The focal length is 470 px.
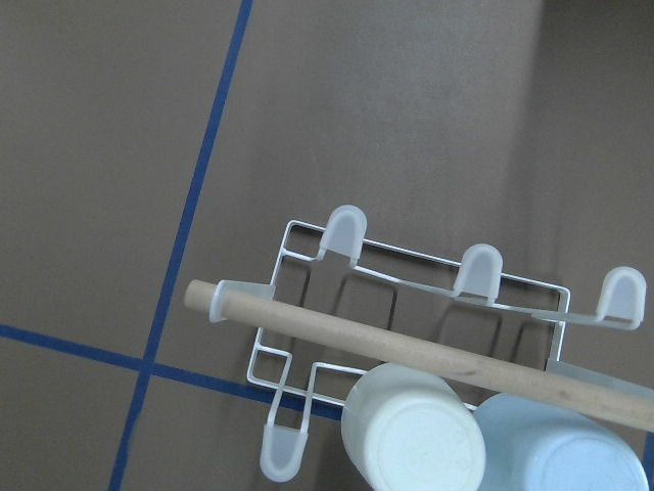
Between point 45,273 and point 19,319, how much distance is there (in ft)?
0.140

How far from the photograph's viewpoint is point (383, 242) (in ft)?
1.270

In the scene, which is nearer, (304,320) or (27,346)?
(304,320)

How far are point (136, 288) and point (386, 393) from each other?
247mm

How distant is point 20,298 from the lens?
1.287ft

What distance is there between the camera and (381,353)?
8.29 inches

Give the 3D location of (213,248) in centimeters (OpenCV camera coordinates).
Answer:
(-9.6, 0.3, 39.2)

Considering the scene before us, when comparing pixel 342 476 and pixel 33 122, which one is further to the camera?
pixel 33 122

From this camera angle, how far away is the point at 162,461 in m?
0.373

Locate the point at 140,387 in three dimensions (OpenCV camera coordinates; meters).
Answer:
(-0.151, 0.115, 0.380)

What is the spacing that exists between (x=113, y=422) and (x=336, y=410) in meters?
0.178

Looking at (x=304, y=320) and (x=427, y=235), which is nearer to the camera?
(x=304, y=320)

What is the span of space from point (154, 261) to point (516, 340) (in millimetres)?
301

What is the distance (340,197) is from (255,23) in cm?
17.4

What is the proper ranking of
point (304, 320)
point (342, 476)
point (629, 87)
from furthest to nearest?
point (629, 87)
point (342, 476)
point (304, 320)

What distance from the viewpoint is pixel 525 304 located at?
14.91 inches

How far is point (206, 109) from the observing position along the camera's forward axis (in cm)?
40.7

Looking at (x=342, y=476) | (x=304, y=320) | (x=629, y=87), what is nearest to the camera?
(x=304, y=320)

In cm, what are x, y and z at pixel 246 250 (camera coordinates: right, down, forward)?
(-6.7, 0.5, 39.1)

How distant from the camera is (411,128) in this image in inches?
15.72

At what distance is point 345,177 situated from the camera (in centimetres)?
39.6

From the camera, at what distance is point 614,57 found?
1.315ft

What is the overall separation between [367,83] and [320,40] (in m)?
0.057
